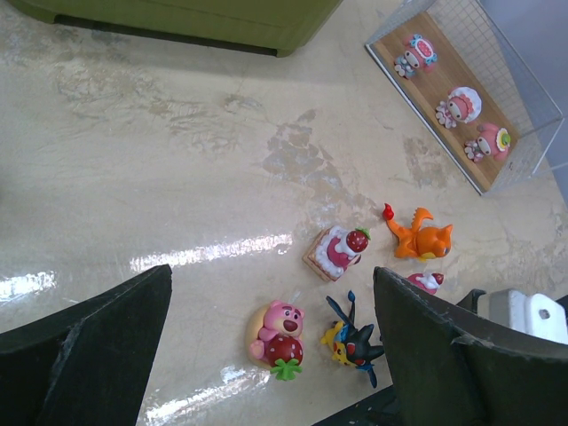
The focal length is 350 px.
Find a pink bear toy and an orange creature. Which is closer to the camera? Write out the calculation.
Pink bear toy: pixel (493, 139), depth ≈ 49.5 cm
Orange creature: pixel (427, 243), depth ≈ 39.8 cm
Comparison: 39.8 < 49.5
Closer to the camera: orange creature
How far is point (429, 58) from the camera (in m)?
0.478
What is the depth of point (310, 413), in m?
0.329
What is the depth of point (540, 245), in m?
0.585
